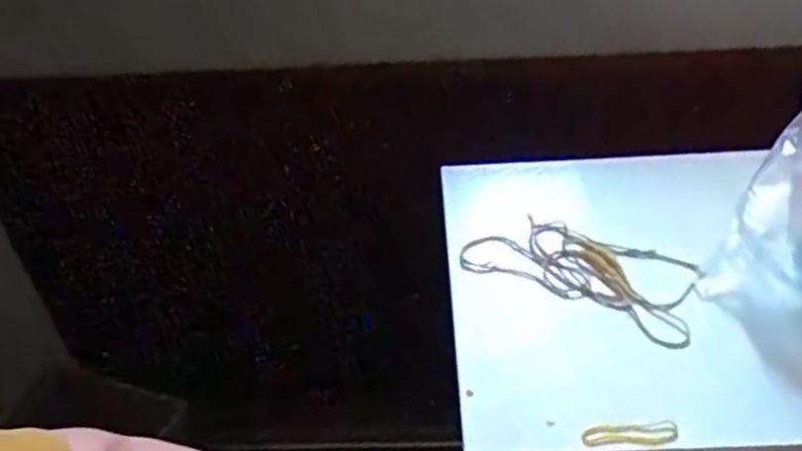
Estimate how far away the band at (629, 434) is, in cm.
42.2
